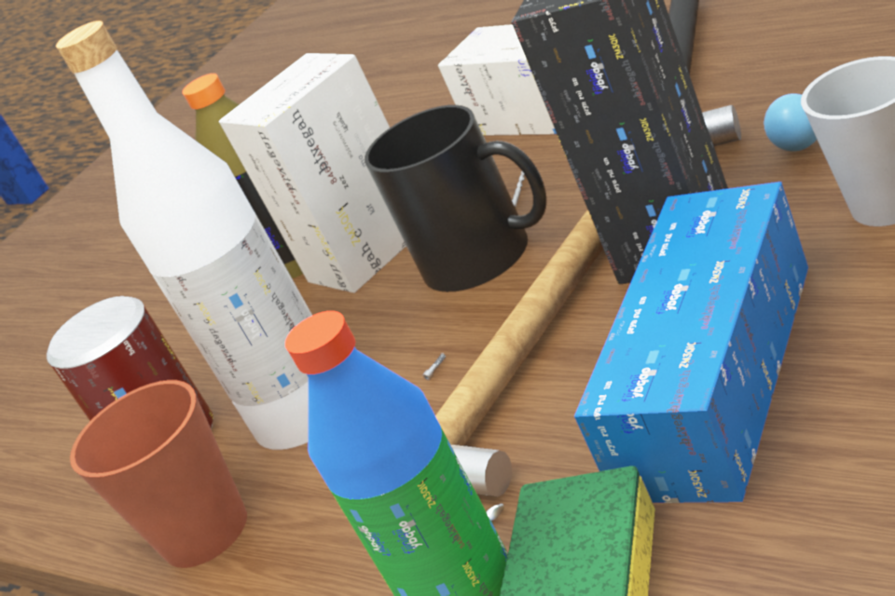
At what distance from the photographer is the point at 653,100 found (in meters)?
0.817

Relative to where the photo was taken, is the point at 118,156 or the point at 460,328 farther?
the point at 460,328

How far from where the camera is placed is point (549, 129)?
3.719ft

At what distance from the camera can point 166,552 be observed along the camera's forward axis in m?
0.844

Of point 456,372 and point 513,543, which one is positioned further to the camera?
point 456,372

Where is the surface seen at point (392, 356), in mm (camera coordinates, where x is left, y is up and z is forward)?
(38, -41, 956)

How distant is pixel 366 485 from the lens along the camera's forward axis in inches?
25.07

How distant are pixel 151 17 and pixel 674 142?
3.958 meters

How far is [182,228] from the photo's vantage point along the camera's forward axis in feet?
2.697

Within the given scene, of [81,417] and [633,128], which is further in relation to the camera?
[81,417]

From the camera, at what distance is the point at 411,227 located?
0.970m

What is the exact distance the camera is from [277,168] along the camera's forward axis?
1.002 m

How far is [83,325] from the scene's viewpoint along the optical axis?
3.060ft

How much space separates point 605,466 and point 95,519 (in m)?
0.396

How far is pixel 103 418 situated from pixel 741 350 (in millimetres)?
400

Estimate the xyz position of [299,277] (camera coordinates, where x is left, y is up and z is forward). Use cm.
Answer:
(12.1, 1.7, 110.9)

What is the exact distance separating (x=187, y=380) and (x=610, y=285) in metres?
0.303
